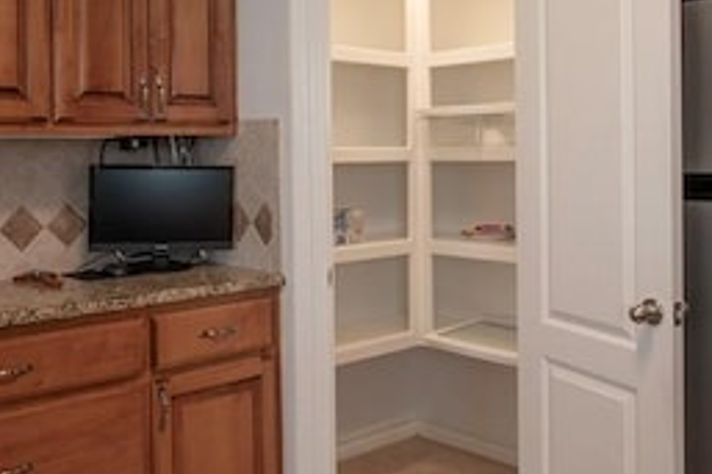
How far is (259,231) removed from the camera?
2.87 meters

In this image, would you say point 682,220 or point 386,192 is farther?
point 386,192

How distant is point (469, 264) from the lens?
3.87 metres

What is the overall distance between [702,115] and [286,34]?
1250mm

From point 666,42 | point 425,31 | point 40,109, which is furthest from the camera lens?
point 425,31

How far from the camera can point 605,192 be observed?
2233mm

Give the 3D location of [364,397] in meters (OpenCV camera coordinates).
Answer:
(0.03, 0.70, 3.90)

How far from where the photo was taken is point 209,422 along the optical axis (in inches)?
104

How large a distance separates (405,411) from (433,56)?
1.64 metres

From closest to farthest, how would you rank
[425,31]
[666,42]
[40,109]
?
1. [666,42]
2. [40,109]
3. [425,31]

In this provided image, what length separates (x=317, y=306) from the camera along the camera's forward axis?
2.76 meters

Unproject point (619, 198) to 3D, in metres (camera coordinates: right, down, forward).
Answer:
(0.66, -0.11, 2.19)

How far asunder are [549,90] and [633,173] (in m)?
0.37

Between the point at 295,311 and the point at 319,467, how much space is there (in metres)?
0.50

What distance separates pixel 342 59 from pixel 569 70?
4.04 ft

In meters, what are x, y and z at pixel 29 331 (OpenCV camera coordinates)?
(-0.84, 0.24, 2.22)

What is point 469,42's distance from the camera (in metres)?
3.74

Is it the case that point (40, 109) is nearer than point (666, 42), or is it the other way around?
point (666, 42)

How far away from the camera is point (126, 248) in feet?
9.51

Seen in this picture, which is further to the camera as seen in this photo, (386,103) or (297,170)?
(386,103)

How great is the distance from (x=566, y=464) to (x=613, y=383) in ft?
1.07

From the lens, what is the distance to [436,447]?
3955 mm

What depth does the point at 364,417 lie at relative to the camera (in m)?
3.91
